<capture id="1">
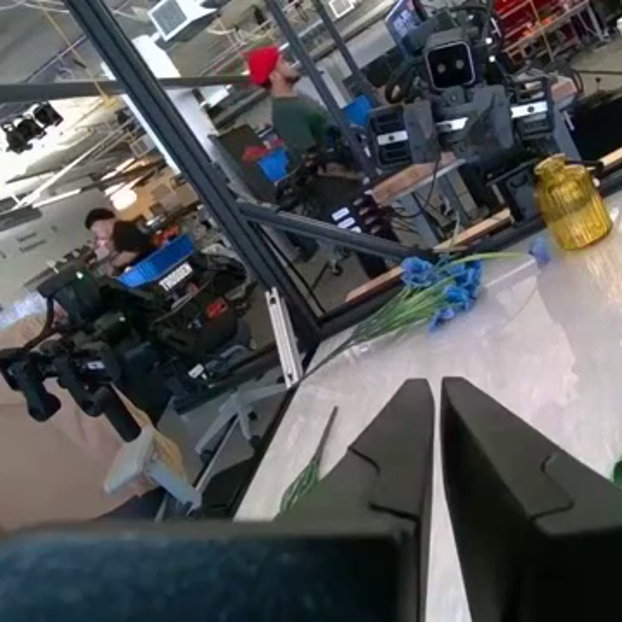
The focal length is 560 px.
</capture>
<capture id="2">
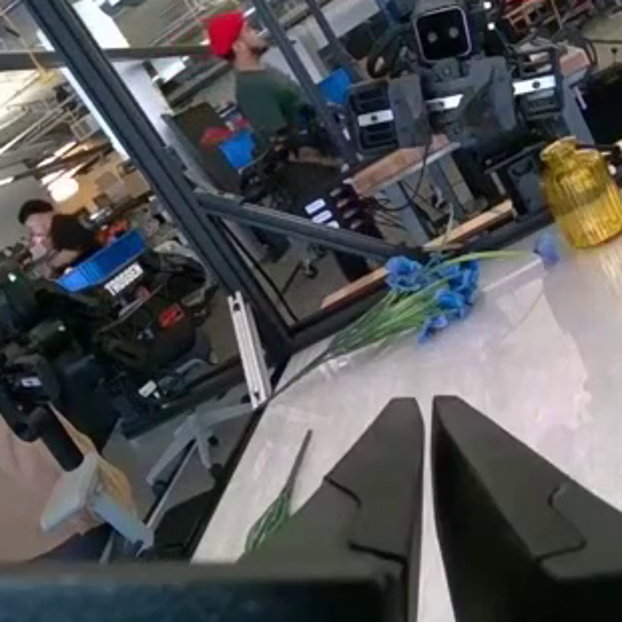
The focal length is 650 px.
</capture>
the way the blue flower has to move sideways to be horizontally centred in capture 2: left.
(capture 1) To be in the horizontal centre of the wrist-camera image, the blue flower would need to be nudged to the left.
